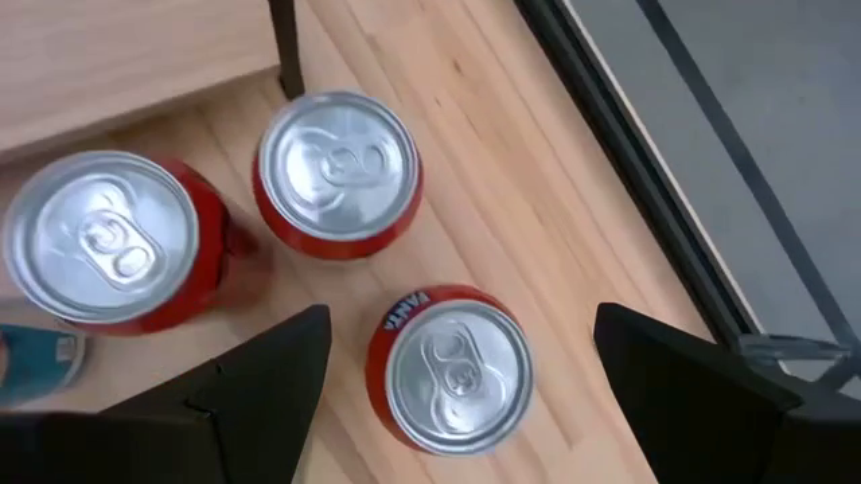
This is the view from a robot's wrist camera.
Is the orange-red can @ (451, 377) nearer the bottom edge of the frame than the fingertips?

yes

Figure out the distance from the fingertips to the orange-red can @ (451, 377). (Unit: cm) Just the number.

4.7

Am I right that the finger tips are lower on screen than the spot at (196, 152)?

yes

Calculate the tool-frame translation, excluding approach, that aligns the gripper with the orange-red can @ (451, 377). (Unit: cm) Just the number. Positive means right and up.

(-0.3, -3.8)

